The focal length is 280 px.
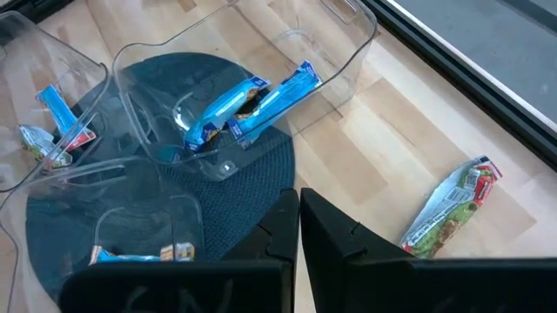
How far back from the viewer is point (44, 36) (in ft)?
1.71

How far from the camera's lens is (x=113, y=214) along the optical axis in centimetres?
36.3

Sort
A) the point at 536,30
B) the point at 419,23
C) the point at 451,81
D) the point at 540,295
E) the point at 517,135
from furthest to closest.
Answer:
1. the point at 536,30
2. the point at 419,23
3. the point at 451,81
4. the point at 517,135
5. the point at 540,295

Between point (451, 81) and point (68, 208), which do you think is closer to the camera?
point (451, 81)

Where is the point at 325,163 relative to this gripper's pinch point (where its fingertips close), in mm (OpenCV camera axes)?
(48, -9, 228)

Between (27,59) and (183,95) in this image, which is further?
(27,59)

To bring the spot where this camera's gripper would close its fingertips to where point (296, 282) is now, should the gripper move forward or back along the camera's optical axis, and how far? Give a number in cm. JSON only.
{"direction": "forward", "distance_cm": 18.9}

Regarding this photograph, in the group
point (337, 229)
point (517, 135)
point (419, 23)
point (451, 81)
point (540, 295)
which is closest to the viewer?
point (540, 295)

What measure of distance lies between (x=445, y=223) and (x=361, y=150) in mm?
114

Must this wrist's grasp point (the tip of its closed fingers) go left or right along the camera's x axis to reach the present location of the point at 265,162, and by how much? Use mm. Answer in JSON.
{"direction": "left", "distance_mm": 24}

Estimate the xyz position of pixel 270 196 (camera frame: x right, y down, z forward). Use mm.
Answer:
(-7, 49, 332)

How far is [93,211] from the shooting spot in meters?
0.37

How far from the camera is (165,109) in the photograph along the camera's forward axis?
0.40 metres

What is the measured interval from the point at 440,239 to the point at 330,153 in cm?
14.3

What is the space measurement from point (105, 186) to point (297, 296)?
27.1 cm

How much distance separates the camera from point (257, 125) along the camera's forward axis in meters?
0.34

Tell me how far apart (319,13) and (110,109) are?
31.4 centimetres

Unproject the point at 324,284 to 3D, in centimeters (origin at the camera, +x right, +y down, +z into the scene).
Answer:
(1.3, 3.5, 7.6)

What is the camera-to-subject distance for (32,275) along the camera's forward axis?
0.36 meters

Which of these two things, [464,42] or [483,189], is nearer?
[483,189]

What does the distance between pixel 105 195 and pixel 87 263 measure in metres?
0.08

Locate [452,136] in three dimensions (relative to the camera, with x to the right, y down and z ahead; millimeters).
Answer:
(200, -21, 318)

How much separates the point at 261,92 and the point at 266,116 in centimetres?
5.3

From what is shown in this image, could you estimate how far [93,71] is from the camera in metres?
0.46

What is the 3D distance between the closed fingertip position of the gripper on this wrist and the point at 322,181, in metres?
0.23

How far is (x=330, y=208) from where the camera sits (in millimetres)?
87

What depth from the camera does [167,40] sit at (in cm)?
45.7
